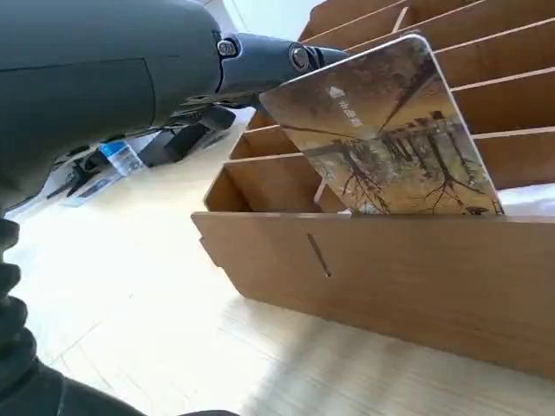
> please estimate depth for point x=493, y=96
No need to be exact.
132 mm.
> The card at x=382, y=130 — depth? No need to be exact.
101 mm.
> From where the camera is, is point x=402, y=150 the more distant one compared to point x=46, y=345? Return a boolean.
False
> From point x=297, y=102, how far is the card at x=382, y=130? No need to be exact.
26 mm.
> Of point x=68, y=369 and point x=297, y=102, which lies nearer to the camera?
Point x=297, y=102.
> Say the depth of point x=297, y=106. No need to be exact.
110 mm.
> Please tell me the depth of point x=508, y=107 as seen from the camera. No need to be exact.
132 mm.
